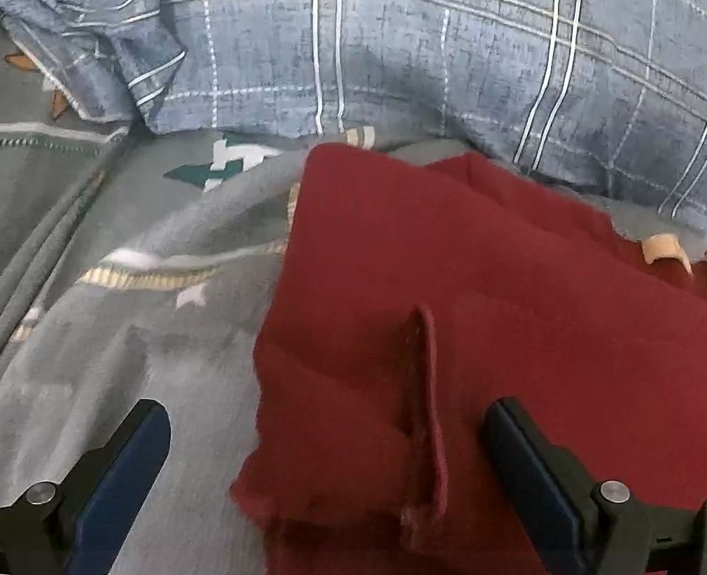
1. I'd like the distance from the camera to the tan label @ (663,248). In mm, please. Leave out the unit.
229
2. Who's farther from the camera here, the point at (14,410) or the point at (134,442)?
point at (14,410)
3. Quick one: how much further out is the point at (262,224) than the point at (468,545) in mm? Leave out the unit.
99
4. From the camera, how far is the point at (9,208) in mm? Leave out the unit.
170
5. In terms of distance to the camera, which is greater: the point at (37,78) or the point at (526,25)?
point at (526,25)
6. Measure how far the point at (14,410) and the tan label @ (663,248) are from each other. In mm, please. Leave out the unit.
347
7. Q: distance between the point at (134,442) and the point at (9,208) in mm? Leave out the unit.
170
